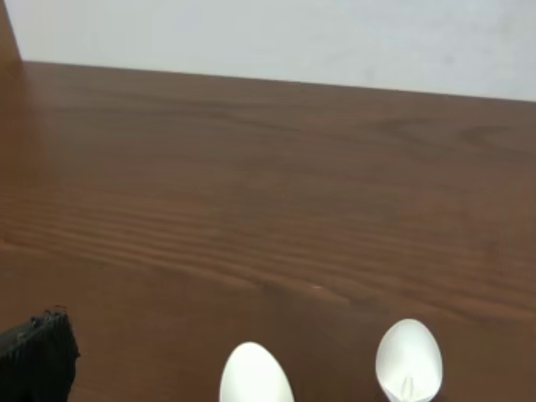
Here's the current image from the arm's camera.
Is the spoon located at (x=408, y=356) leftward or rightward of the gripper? right
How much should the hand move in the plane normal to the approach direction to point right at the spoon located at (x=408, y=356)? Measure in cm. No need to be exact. 6 to the right, 15 down
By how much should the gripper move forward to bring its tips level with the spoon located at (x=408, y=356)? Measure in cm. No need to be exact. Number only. 13
